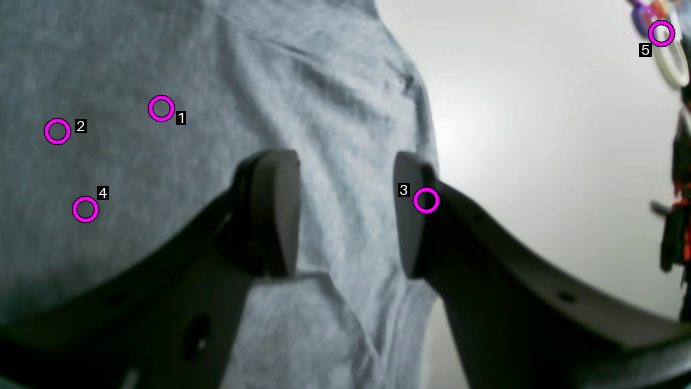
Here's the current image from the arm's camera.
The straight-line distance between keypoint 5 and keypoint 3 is 67.4 centimetres.
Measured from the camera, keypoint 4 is 16.8 centimetres away.
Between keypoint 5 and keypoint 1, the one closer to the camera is keypoint 1.
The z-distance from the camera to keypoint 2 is 16.8 centimetres.
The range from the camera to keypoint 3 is 8.7 centimetres.
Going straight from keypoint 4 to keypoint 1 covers 7.4 centimetres.
